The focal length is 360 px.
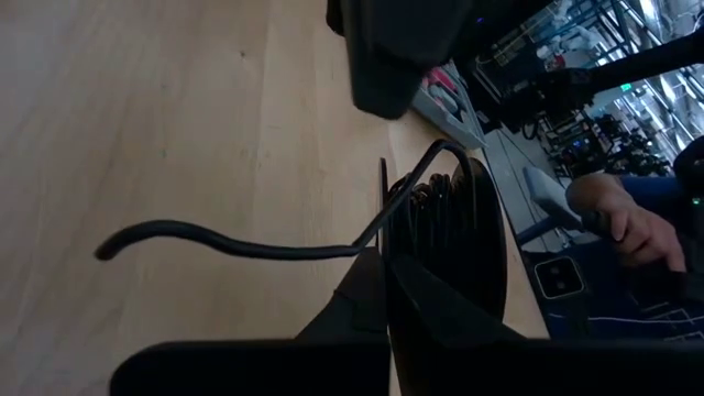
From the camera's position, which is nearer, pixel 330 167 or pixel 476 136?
pixel 330 167

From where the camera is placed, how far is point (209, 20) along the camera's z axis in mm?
211

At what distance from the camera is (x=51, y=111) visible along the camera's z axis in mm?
125

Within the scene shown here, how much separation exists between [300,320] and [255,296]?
0.025 metres

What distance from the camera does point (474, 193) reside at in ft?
0.429

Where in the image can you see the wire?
(230,248)

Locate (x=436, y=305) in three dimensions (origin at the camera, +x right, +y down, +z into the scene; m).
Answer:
(0.016, 0.020, 0.069)

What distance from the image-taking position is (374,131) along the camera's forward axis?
0.307m

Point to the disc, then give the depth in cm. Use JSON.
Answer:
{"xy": [468, 238], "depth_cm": 12.6}

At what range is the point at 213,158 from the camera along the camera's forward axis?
6.61 inches

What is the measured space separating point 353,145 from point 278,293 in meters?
0.143

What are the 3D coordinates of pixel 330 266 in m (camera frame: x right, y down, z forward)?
(-0.013, 0.036, 0.193)

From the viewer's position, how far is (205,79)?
0.614ft

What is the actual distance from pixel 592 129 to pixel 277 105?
3913mm

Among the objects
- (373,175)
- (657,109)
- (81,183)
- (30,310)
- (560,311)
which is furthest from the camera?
(657,109)

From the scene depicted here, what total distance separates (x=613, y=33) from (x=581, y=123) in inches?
36.48

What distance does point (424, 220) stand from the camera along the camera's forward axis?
0.130 metres

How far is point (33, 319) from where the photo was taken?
97mm

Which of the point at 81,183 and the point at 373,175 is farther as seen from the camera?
the point at 373,175
